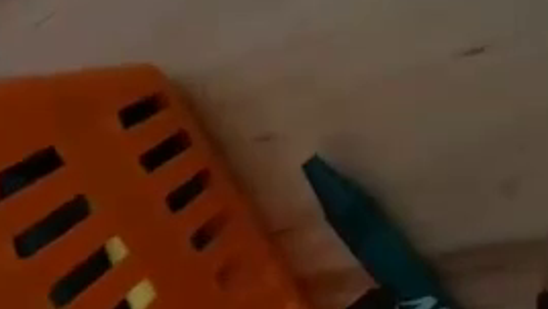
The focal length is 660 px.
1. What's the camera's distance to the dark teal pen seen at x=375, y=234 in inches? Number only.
4.0
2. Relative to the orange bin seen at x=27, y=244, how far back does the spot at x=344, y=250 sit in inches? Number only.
1.2
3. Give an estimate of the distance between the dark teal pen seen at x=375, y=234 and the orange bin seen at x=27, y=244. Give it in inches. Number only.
1.9
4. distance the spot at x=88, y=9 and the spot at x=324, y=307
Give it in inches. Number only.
2.5
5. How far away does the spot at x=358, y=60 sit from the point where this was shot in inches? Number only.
3.8
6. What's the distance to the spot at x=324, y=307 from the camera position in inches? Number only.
4.7
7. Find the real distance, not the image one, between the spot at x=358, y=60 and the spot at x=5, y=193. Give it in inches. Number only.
1.9
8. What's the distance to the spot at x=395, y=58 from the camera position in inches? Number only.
3.7
